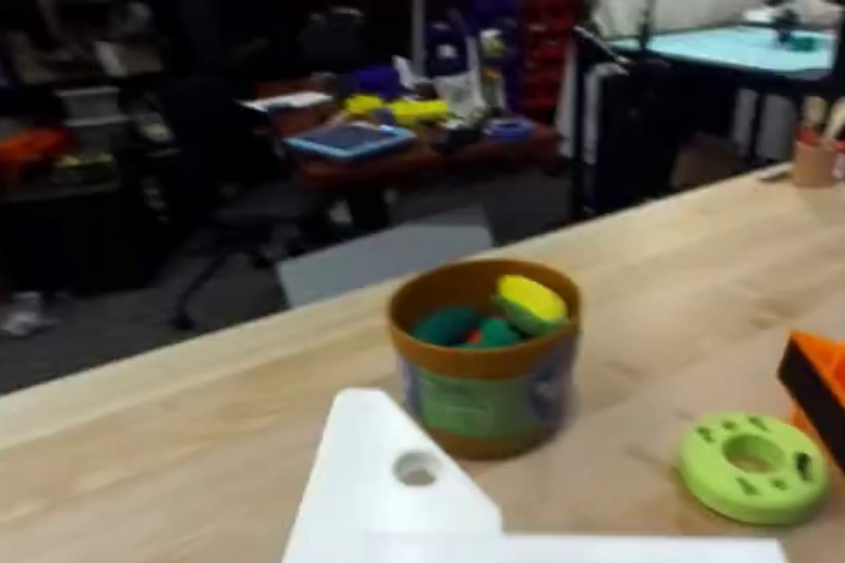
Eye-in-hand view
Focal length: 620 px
(1) Is the breadth of the bucket seen at (x=488, y=395) smaller than 5.9 centimeters? Answer yes or no.
Solution: no
